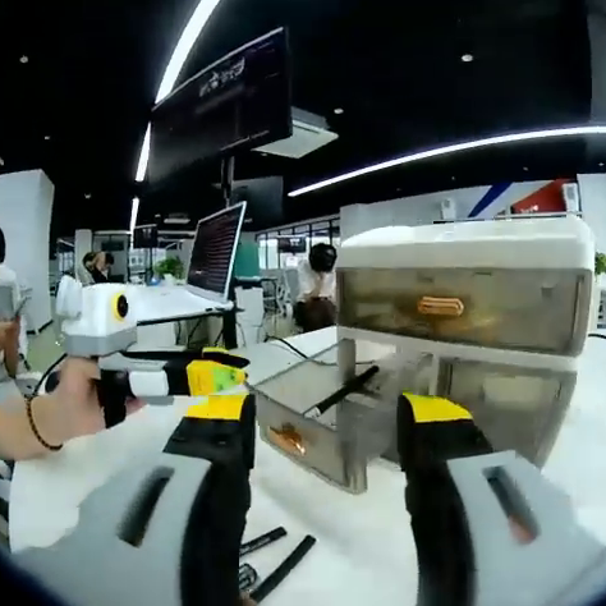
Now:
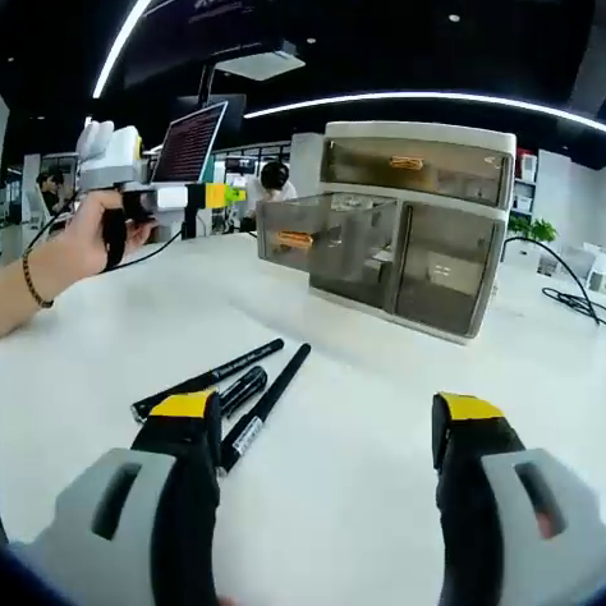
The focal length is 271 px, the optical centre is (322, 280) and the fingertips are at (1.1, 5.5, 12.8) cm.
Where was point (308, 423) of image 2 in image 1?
out of view
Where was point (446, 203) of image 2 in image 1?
[496, 357]
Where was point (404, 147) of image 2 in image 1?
[436, 277]
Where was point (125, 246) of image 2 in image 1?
[126, 407]
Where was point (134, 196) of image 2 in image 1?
[110, 374]
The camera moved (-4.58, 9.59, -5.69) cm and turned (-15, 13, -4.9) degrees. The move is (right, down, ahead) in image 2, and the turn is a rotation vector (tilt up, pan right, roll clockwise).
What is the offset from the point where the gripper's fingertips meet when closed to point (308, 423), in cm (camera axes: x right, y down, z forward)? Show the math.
Match in image 1: out of view, so can't triangulate
Depth by eye ≈ 15.3 cm
Right of the camera ≈ -0.9 cm
Down from the camera ≈ 9.0 cm
Offset = (right, down, depth) - fingertips = (-0.9, 9.0, 15.3) - (1.1, 5.5, 12.8) = (-2.0, 3.5, 2.5) cm
Between the fingers? no
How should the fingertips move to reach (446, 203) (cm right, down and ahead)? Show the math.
Match in image 1: (496, 357)
Lens distortion: too large to triangulate
Depth by eye ≈ 24.6 cm
Right of the camera ≈ 12.6 cm
Down from the camera ≈ -7.8 cm
Offset = (right, down, depth) - fingertips = (12.6, -7.8, 24.6) - (1.1, 5.5, 12.8) = (11.5, -13.3, 11.8) cm
Between the fingers? no
